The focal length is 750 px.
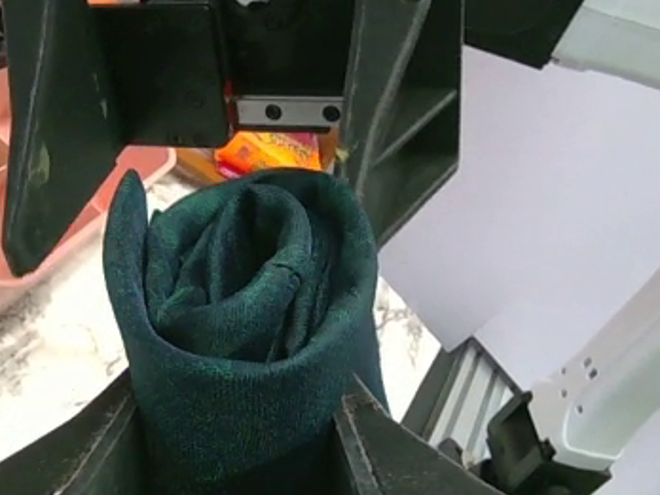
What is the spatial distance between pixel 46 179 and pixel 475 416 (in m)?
0.676

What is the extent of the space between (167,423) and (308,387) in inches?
0.86

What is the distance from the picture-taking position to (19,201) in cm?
19.8

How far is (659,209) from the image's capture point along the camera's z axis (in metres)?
0.808

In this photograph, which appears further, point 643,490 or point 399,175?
point 643,490

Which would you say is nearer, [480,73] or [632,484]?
[480,73]

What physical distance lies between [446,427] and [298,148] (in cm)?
31.6

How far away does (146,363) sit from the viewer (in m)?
0.107

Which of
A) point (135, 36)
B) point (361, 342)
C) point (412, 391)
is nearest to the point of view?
point (361, 342)

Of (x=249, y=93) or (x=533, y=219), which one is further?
(x=533, y=219)

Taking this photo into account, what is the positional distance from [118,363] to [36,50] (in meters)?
0.315

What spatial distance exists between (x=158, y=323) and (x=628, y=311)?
44.3 centimetres

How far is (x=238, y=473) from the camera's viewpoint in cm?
11.1

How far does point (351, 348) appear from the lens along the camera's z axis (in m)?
0.120

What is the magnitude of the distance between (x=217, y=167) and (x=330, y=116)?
45.5cm

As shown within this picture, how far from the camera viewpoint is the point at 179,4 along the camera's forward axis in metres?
0.229

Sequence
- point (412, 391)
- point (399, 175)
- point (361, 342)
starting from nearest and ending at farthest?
point (361, 342), point (399, 175), point (412, 391)

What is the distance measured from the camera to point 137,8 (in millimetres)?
232

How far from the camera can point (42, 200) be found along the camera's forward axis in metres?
0.207

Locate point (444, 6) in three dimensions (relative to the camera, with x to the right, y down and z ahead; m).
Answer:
(0.031, -0.065, 0.207)

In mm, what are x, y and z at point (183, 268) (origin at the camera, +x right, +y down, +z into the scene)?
(-26, 4, 132)

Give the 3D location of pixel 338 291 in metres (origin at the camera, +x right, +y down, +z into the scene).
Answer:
(0.001, 0.008, 0.128)

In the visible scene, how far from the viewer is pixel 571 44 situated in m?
0.316
